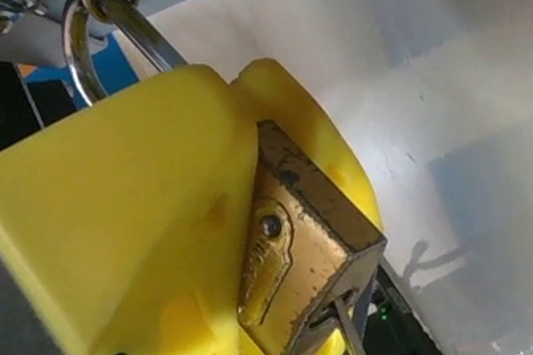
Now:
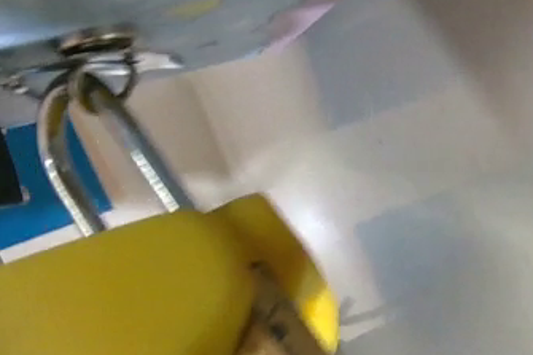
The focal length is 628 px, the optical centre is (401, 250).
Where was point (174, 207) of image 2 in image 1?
moved
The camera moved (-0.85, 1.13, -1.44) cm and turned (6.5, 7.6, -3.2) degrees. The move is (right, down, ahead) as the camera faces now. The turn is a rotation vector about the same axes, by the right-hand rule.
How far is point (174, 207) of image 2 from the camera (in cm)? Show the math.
In image 1: it moved, so can't triangulate
Estimated depth ~ 9.6 cm
